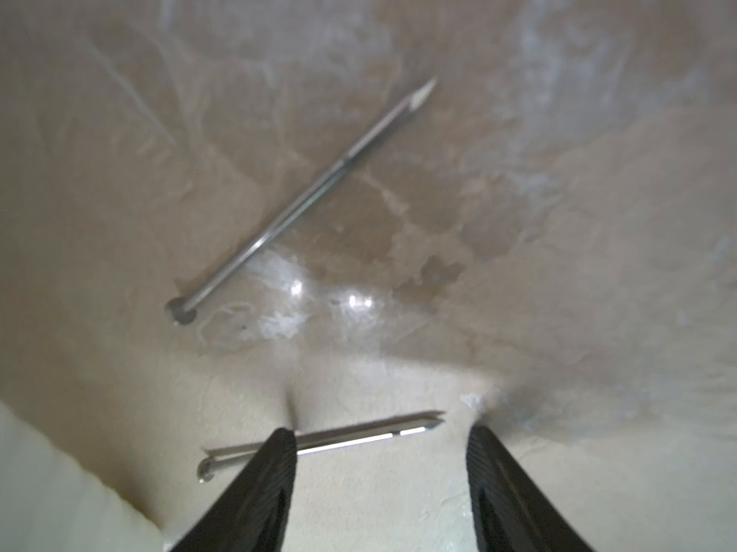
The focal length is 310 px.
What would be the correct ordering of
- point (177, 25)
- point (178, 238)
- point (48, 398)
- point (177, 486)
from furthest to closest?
point (177, 486) > point (48, 398) > point (178, 238) > point (177, 25)

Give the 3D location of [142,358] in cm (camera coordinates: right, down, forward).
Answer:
(-6.7, 2.3, 9.6)

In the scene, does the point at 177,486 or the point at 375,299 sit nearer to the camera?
the point at 375,299

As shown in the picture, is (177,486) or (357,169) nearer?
(357,169)

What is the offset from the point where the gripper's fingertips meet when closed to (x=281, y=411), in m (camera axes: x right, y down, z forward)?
(-0.033, -0.010, 0.006)

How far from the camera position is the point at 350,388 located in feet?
0.300

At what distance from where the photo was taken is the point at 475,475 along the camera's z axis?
0.086 metres

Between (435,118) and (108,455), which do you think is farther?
(108,455)

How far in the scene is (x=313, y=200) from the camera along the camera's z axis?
2.56 inches

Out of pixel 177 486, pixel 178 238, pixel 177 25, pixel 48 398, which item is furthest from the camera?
pixel 177 486

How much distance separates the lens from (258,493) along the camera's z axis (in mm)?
70

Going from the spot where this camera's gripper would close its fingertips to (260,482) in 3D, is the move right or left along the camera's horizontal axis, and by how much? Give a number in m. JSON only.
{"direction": "left", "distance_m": 0.030}

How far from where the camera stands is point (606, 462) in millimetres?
94

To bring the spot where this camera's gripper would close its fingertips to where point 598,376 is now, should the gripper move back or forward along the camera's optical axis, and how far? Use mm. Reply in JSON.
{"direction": "back", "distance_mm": 17}

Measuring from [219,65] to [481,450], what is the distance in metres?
0.100

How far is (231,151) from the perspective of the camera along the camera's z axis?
6.2 centimetres

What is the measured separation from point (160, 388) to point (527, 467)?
12.1cm

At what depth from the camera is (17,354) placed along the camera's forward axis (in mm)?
103

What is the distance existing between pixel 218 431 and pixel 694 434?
0.483ft

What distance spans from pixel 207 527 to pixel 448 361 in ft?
0.203

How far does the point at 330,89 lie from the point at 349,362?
0.203 ft

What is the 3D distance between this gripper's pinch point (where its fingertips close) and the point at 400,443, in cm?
0.9

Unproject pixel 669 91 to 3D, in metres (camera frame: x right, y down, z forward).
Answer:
(0.049, -0.028, 0.048)

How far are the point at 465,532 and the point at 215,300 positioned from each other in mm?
129

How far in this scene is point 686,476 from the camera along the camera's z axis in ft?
0.304

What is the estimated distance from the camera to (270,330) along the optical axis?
84 millimetres

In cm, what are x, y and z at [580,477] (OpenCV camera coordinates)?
(7.0, 6.2, 9.9)
